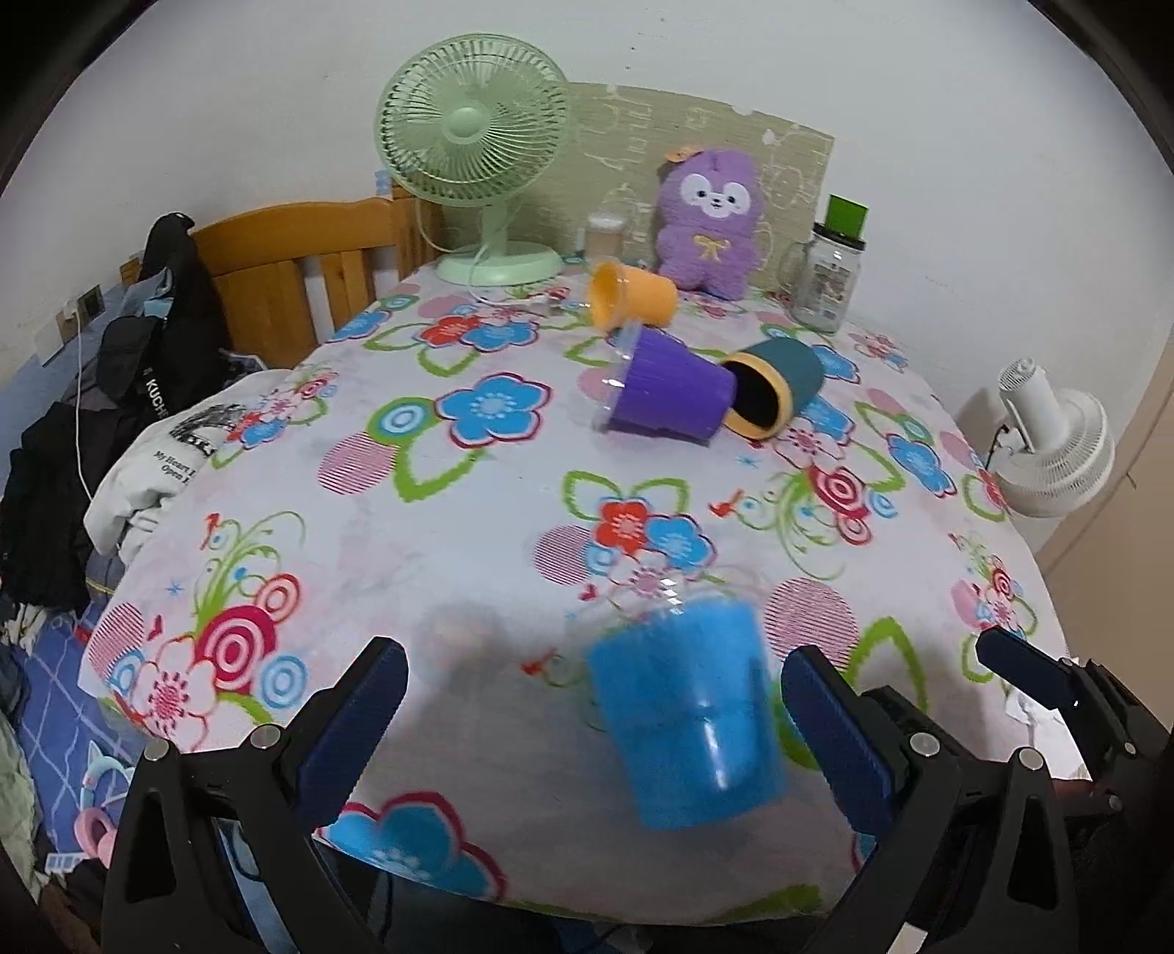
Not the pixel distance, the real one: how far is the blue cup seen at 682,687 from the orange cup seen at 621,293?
Approx. 34.5 centimetres
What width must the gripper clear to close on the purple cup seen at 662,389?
Approx. 8.3 centimetres
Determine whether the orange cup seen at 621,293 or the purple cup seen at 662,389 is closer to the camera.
The purple cup
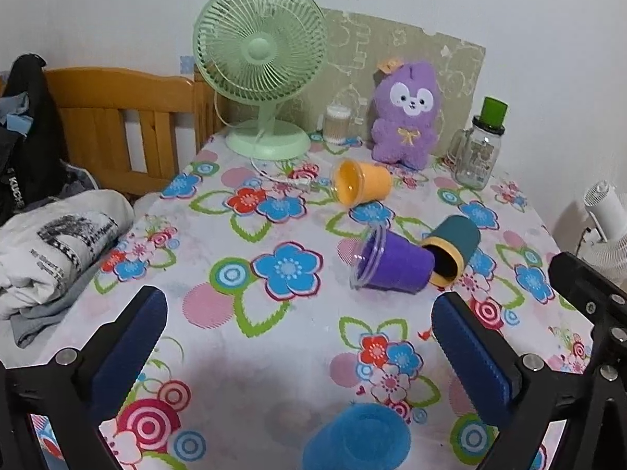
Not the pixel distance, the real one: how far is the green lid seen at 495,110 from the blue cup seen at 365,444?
Approx. 58.8 centimetres
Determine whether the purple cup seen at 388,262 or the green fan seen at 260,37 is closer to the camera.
The purple cup
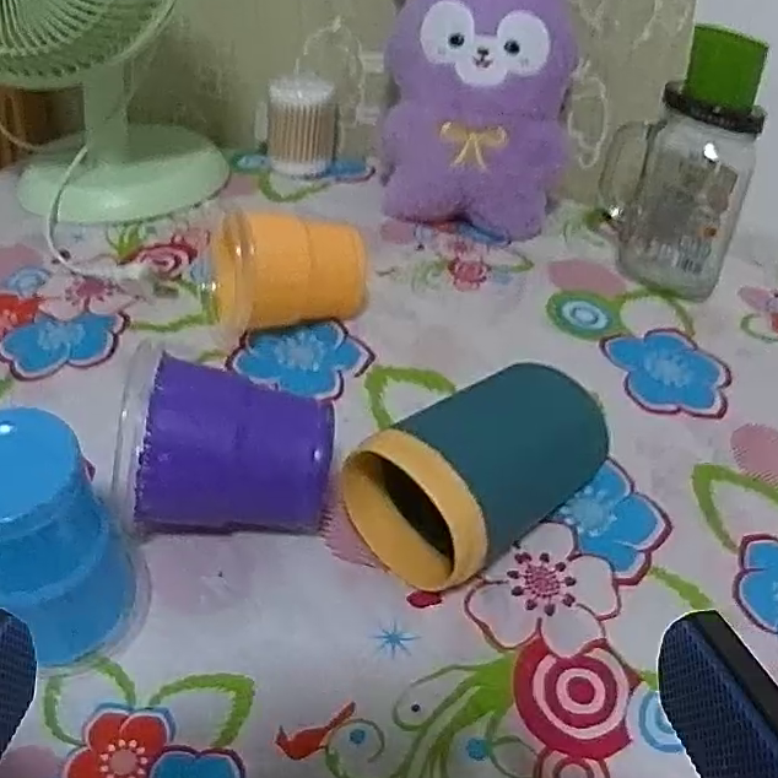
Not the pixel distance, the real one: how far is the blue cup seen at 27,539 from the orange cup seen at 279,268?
Approx. 21.1 centimetres
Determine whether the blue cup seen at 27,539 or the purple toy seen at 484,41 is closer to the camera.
The blue cup
